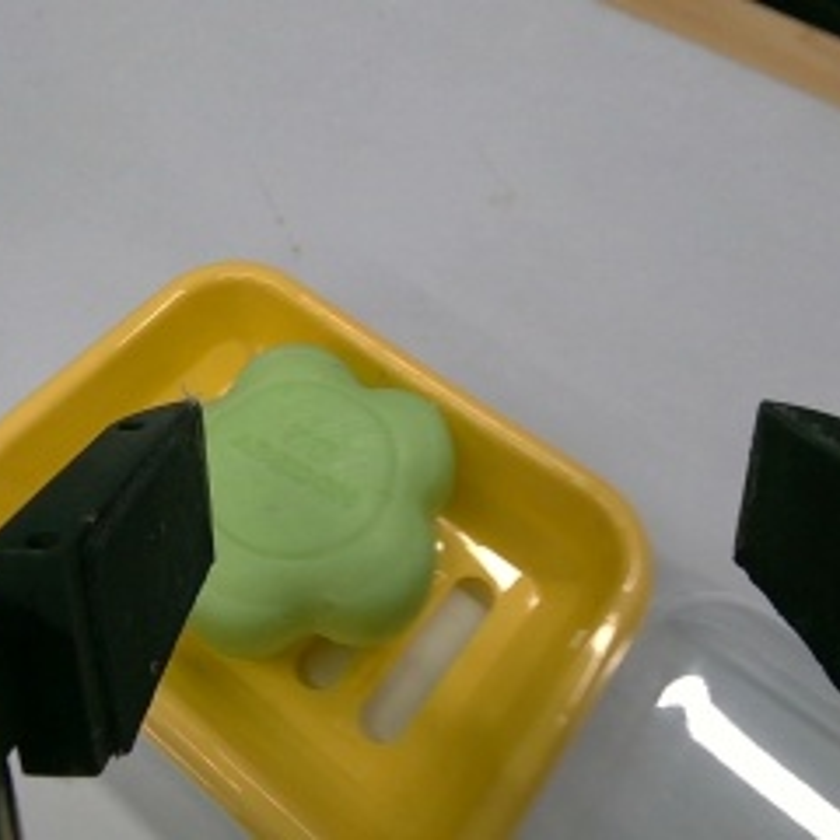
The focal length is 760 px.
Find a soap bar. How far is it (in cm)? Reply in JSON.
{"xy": [330, 446], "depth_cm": 14.9}
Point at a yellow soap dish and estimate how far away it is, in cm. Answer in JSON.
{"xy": [320, 775], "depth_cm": 15.1}
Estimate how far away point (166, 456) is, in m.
0.083
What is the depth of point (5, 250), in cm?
23.0
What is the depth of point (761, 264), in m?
0.238
